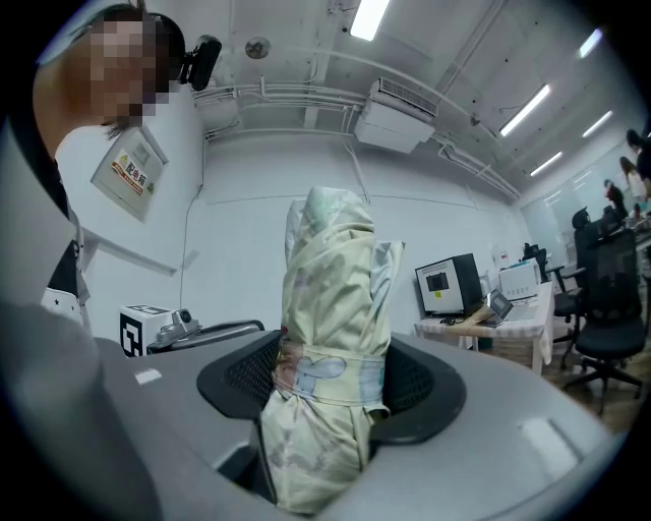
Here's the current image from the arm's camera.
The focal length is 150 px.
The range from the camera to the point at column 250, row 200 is 1.32 m.
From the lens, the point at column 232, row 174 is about 1.35 m away.
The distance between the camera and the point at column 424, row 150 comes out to 2.33 m.
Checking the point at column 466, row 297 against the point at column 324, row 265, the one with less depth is the point at column 324, row 265.
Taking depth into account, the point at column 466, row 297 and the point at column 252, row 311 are 1.62 m apart.
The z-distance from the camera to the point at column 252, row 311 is 1.06 m.
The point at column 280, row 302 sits 1.13 m from the camera.
